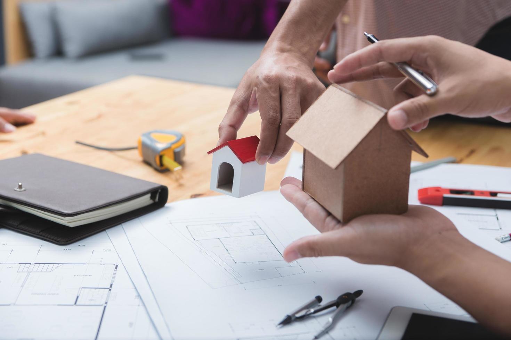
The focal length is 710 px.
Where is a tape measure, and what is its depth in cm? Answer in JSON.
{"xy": [156, 149], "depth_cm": 91.7}
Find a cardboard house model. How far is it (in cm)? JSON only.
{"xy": [353, 156], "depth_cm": 64.6}
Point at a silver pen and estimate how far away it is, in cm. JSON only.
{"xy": [411, 72], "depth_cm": 63.9}
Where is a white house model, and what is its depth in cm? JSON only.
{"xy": [237, 168], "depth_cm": 77.0}
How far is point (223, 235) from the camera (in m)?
0.76
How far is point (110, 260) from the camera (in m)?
0.71
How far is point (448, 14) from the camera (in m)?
1.16
